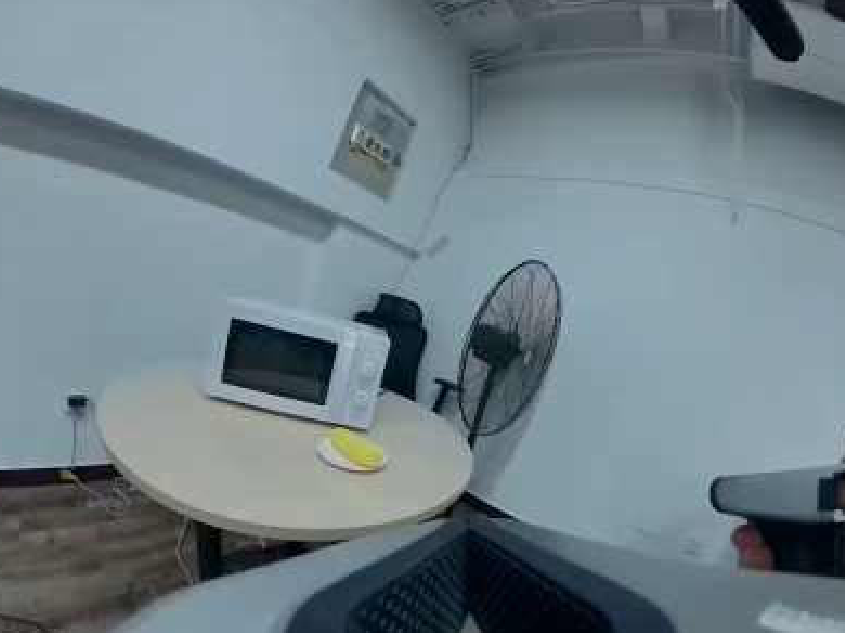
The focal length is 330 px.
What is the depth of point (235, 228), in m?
1.309
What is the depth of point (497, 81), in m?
1.995
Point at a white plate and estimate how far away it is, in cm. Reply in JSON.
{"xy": [330, 456], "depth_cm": 65.6}
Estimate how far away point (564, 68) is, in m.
1.739
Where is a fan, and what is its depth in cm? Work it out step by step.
Position in the image: (508, 352)
Edge pixels: (468, 331), (543, 375)
Size in pixels = √((543 − 468)² + (375 − 331)²) = 87 px
Real size ≈ 37.9 cm
Distance = focal length × real size ÷ size in pixels = 330 × 37.9 ÷ 87 = 143.8 cm
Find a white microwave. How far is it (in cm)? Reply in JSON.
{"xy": [276, 358], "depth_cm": 74.7}
